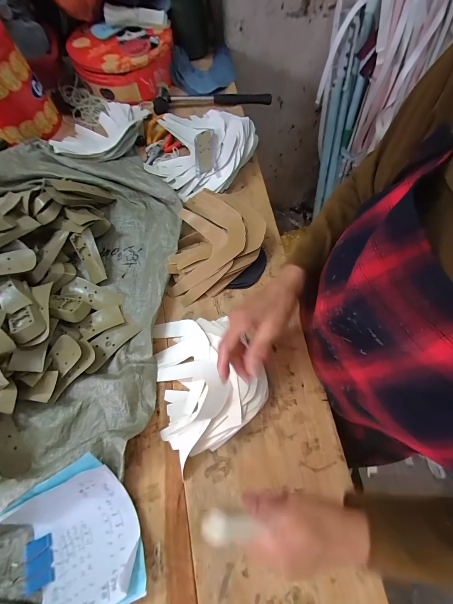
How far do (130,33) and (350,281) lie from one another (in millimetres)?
766

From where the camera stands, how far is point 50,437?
1.216 feet

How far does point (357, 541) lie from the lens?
22.4 centimetres

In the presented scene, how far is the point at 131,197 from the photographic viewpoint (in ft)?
1.671

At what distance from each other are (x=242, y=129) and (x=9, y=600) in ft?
2.608

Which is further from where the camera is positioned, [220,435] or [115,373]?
[115,373]

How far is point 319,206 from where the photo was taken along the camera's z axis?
0.993 m

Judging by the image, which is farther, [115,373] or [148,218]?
[148,218]

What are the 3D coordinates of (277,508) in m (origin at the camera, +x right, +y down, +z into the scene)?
(0.052, 0.209, 0.251)

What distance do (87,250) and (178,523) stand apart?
44.5 centimetres

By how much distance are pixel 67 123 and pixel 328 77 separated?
27.89 inches

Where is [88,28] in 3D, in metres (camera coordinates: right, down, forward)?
(-0.325, -0.645, 0.585)

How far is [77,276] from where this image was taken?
45.6 centimetres

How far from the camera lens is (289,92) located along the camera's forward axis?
30.79 inches

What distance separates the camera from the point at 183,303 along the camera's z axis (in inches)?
17.37

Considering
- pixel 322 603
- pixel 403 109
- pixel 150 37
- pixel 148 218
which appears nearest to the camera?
pixel 403 109

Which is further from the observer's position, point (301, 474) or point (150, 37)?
point (150, 37)

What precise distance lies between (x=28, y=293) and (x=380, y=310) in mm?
477

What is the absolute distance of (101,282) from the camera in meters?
0.446

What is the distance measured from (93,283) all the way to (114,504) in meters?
0.341

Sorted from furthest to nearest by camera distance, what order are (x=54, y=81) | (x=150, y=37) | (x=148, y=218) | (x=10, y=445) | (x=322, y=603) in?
(x=54, y=81), (x=150, y=37), (x=148, y=218), (x=10, y=445), (x=322, y=603)

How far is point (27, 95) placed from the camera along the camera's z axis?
20.16 inches

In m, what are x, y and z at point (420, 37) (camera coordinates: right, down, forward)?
(0.478, -0.651, 0.611)
